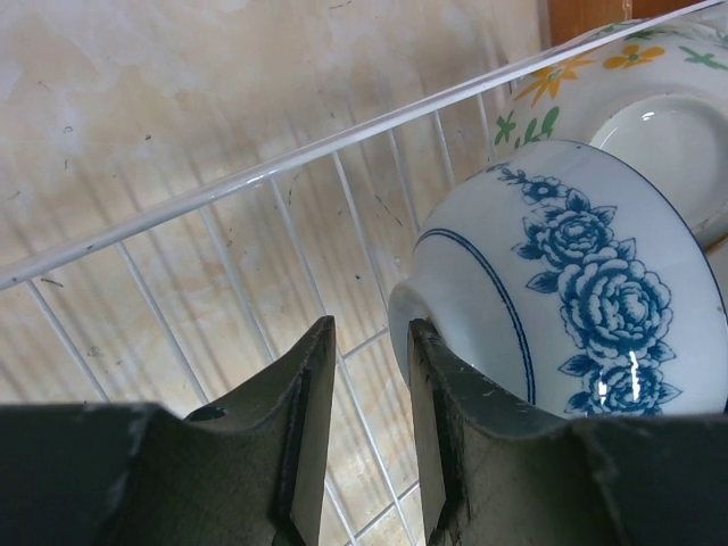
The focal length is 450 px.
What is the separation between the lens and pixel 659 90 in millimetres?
152

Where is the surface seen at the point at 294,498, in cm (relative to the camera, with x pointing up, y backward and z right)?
(-3.6, -7.1, -1.2)

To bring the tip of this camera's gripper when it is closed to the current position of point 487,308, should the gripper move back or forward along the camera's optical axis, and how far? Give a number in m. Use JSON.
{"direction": "back", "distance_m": 0.022}

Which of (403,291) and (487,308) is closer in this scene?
(487,308)

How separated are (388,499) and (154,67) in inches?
10.29

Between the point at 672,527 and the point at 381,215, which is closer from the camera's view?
the point at 672,527

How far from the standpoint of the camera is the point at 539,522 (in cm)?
4.0

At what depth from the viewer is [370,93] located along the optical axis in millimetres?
221

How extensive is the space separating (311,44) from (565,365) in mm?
172

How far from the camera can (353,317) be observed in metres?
0.24

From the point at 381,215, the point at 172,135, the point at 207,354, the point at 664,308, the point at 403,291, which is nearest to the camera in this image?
the point at 664,308

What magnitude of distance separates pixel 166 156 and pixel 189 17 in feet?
0.18

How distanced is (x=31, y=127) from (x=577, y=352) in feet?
0.62

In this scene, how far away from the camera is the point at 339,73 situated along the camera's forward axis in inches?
8.28

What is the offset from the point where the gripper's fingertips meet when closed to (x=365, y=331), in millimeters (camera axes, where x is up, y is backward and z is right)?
(-12, -94, -3)

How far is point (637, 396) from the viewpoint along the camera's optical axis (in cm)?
11.6

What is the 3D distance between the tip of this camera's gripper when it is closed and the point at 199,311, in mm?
88

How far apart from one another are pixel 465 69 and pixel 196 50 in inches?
5.78

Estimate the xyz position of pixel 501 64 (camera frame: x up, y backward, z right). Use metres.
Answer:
(0.125, -0.264, 0.079)

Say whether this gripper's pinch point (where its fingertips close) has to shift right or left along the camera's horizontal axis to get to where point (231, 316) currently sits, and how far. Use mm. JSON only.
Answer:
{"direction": "left", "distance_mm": 64}

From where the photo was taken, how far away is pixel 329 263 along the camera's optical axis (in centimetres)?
22.4

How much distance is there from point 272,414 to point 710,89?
0.18 m

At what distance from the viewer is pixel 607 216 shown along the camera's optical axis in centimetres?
12.1

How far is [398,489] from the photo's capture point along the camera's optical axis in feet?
0.91

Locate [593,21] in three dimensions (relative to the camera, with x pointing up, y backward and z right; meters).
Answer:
(0.148, -0.258, 0.131)

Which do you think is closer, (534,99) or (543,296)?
(543,296)

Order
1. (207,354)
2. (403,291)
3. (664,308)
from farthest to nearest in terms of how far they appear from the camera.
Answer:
1. (207,354)
2. (403,291)
3. (664,308)
